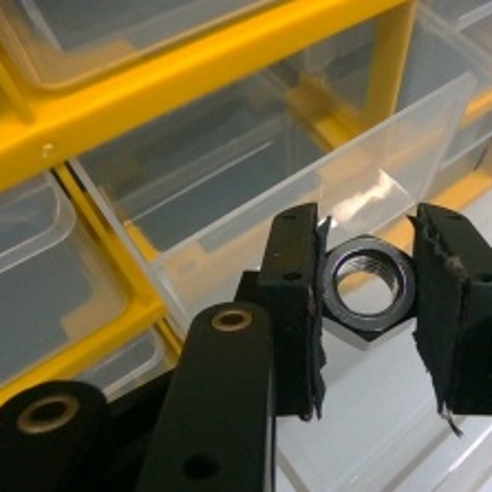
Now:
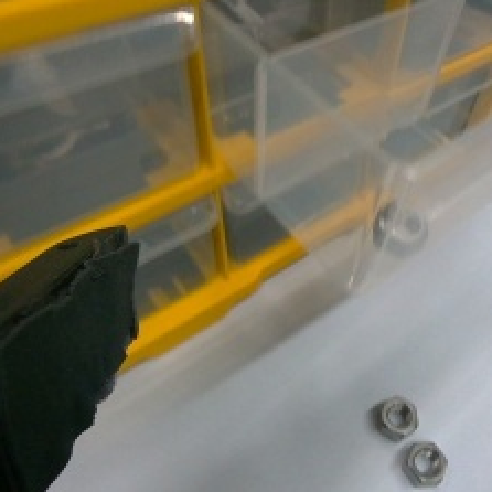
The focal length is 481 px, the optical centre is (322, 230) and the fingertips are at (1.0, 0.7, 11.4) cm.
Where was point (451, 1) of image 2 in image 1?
[457, 90]
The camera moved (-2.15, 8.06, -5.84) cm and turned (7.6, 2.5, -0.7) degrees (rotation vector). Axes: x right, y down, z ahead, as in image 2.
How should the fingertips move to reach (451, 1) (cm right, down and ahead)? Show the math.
Match in image 1: (457, 90)
Lens distortion: small
Corrected for the turn = (457, 90) rotated by (-7.6, -2.5, 0.7) degrees = (432, 160)
Parallax in y = 160 - 1 = 159 px
Pixels from centre = 160 - 230 = -70 px
Depth = (focal length * move down - pixels from centre * move ahead) / parallax = (481 * 8.06 - (-70) * (-5.84)) / 159 = (3876.86 - 408.8) / 159 = 3468.06 / 159 = 21.8 cm
Right of the camera = (x - centre x) * depth / focal length = (451 - 322) * 21.8 / 481 = 5.8 cm
Down from the camera = (y - centre y) * depth / focal length = (1 - 230) * 21.8 / 481 = -10.4 cm
From the fingertips = (right, down, depth) - fingertips = (5.8, -10.4, 21.8) - (1.0, 0.7, 11.4) = (4.8, -11.1, 10.4) cm
Would the fingertips close on that exact spot? no
